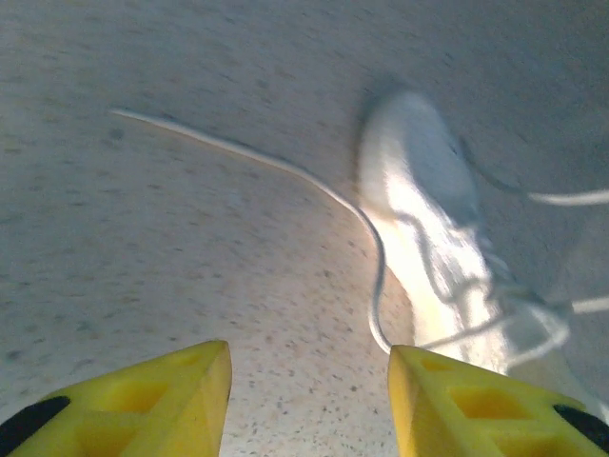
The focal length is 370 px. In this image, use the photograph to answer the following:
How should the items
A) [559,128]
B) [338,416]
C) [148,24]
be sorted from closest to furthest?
[148,24]
[338,416]
[559,128]

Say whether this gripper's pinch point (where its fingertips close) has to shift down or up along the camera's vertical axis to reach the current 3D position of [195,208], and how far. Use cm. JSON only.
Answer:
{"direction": "up", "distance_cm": 4.5}

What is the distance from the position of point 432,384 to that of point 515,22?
398 millimetres

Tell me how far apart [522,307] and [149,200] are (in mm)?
204

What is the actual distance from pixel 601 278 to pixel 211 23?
448mm

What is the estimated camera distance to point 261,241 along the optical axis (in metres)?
0.21

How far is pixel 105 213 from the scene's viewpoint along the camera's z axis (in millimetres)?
172

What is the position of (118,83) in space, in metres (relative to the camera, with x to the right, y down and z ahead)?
(-0.091, -0.070, 0.179)

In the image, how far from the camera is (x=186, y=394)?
0.07 m

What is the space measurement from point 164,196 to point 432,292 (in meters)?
0.16

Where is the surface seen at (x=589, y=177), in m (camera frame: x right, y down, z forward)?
(0.307, -0.054, 0.395)

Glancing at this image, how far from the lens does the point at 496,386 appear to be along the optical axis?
0.227 ft

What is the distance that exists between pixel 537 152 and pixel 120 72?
1.163 ft

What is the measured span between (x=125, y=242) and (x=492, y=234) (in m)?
0.28

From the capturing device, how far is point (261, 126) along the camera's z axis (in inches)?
8.40

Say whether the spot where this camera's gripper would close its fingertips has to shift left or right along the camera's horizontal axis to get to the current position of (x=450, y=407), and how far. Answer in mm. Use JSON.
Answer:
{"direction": "right", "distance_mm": 24}

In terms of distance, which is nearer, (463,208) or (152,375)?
(152,375)

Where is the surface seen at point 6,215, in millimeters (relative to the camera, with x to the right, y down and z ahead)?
(-126, -5, 154)

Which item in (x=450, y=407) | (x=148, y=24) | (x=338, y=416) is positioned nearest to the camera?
(x=450, y=407)

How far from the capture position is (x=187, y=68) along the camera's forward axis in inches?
7.69

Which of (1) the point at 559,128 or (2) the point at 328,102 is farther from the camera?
(1) the point at 559,128

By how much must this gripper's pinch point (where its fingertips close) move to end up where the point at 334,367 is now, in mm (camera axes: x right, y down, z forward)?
(17, 51, 133)

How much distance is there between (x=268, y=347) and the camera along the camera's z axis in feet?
0.68

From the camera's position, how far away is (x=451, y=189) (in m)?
0.24

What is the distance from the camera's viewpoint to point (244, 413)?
19.7 centimetres

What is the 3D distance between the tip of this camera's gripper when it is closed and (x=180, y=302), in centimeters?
11.2

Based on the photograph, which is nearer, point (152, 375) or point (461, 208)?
point (152, 375)
